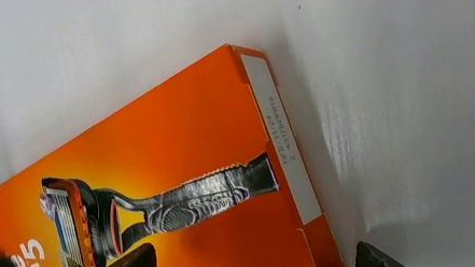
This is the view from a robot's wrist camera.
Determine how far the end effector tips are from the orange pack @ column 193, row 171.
36 millimeters.
